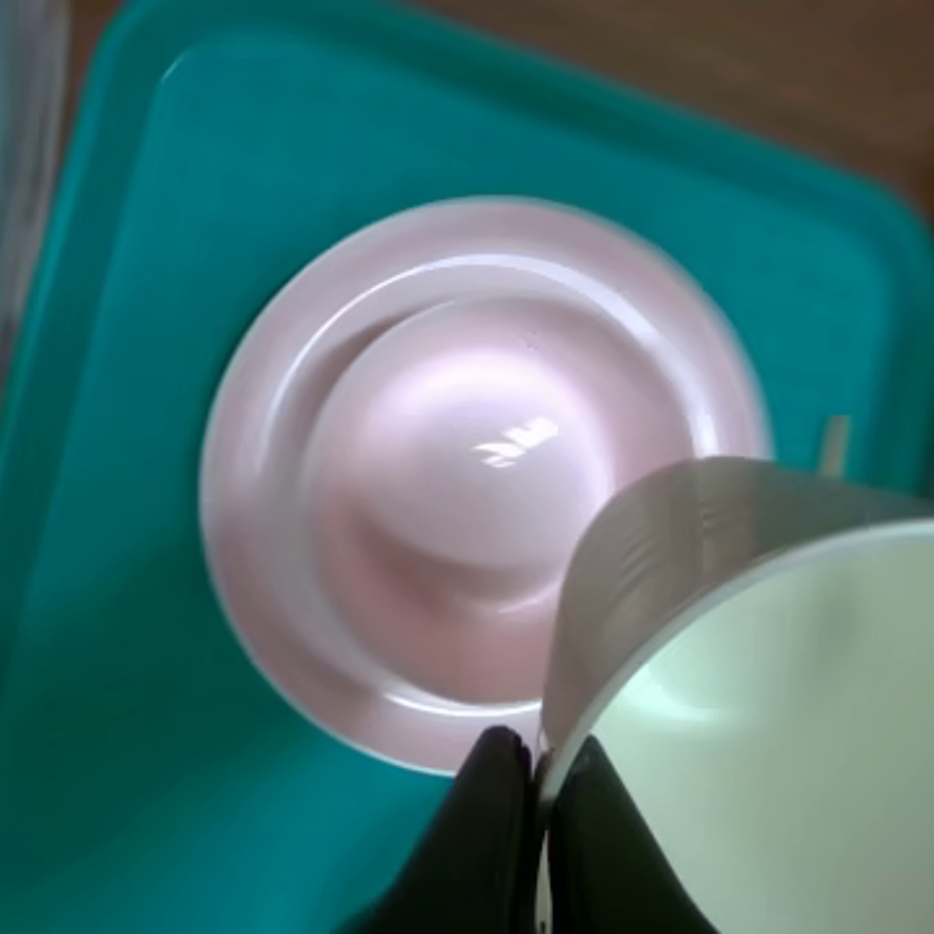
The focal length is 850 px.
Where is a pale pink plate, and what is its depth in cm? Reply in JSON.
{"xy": [489, 364], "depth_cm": 28.4}
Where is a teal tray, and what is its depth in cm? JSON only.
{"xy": [131, 800], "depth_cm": 26.8}
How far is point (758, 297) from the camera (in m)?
0.316
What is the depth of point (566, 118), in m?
0.292
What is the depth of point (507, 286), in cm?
27.8
